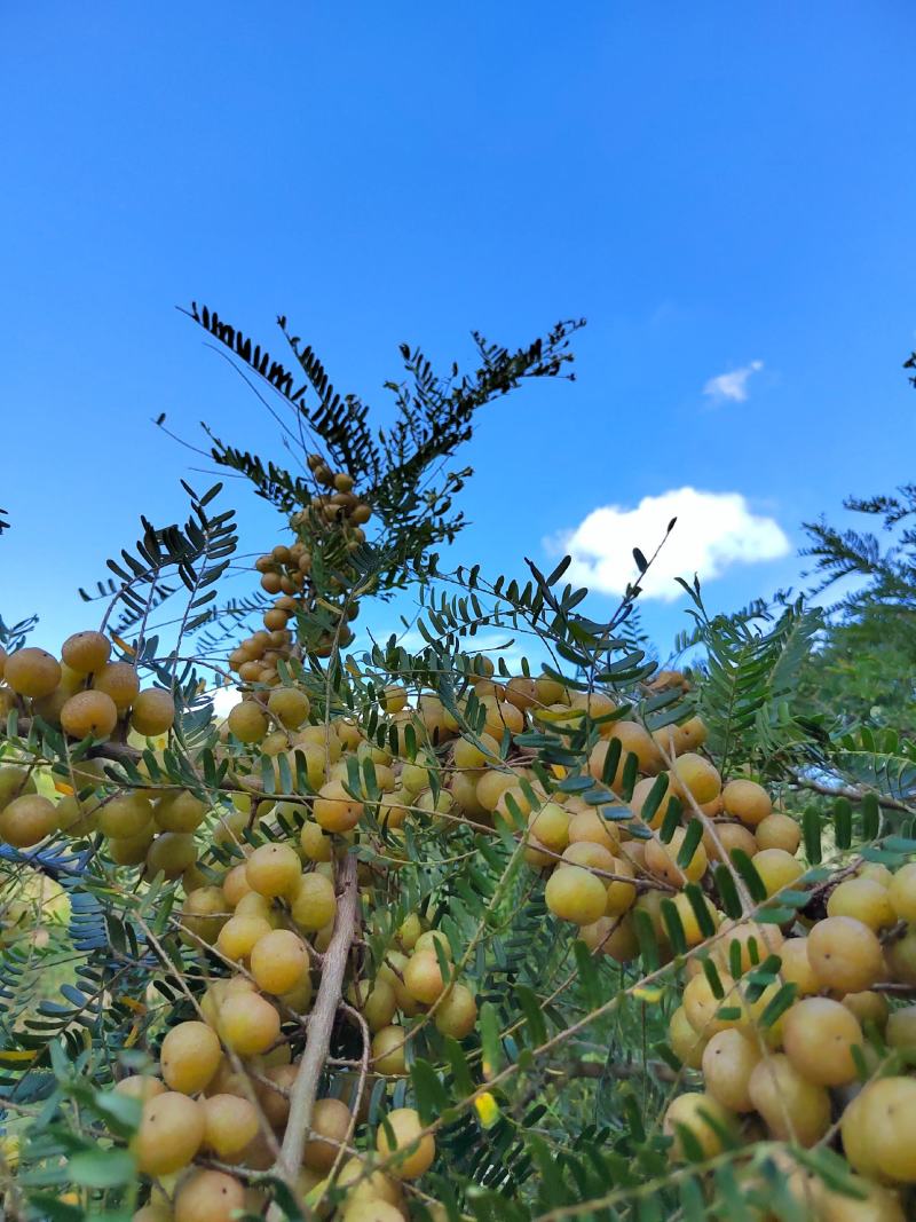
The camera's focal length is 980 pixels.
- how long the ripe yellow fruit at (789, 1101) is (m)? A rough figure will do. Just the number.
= 0.02
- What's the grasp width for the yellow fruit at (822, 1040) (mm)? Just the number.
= 22
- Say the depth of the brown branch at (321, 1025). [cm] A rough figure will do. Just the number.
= 31
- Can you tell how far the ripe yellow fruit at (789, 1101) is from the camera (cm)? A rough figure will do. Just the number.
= 23
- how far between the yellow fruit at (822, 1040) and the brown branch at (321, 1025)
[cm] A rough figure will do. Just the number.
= 15
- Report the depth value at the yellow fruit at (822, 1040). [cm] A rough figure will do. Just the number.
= 23
